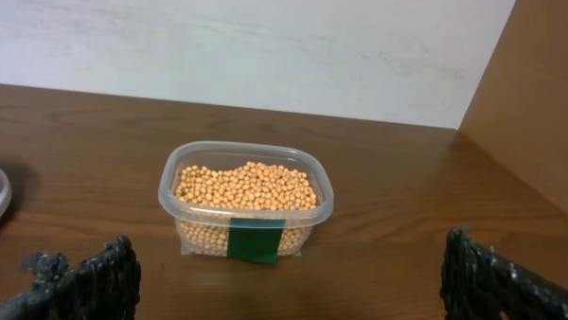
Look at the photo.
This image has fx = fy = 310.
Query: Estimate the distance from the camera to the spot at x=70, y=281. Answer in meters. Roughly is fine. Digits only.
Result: 0.07
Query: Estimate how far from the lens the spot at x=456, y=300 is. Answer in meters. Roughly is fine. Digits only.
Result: 0.08
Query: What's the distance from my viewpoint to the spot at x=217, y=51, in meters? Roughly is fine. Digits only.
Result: 0.55
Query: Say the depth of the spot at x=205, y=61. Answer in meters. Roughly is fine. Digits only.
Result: 0.56
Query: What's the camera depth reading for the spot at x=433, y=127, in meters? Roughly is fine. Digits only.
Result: 0.70
